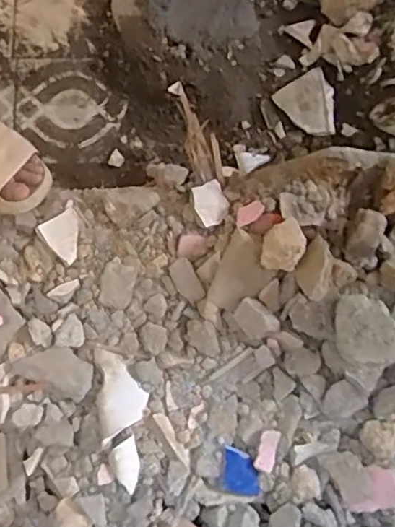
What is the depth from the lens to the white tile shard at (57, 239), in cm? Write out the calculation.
Edge pixels: (68, 208), (68, 265)
Physical size parallel to the image plane ≈ 8.4 cm
Size in pixels = 265 − 208 = 57 px
Focal length ≈ 580 px
Depth = focal length × physical size / size in pixels = 580 × 8.4 / 57 = 85.5 cm
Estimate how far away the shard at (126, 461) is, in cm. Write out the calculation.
Edge pixels: (119, 442), (131, 495)
Physical size parallel to the image plane ≈ 7.4 cm
Size in pixels = √((131 − 119)² + (495 − 442)²) = 54 px
Depth = focal length × physical size / size in pixels = 580 × 7.4 / 54 = 79.5 cm
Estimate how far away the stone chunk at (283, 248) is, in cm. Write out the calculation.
Edge pixels: (287, 218), (287, 272)
Physical size parallel to the image plane ≈ 7.2 cm
Size in pixels = 272 − 218 = 54 px
Depth = focal length × physical size / size in pixels = 580 × 7.2 / 54 = 77.3 cm
